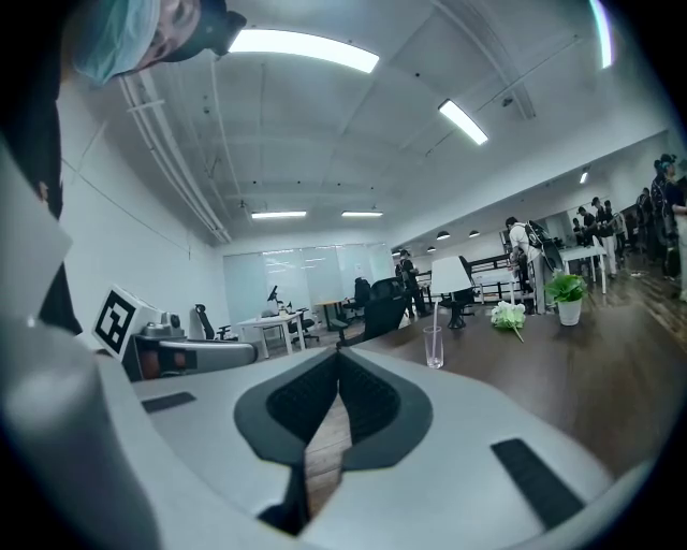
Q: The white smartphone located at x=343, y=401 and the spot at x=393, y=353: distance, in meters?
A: I can't see the white smartphone here.
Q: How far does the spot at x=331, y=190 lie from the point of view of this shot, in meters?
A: It's about 4.14 m away.
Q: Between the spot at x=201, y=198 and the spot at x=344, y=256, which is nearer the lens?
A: Should be the spot at x=201, y=198.
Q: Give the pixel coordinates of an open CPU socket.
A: I can't spot any open CPU socket.
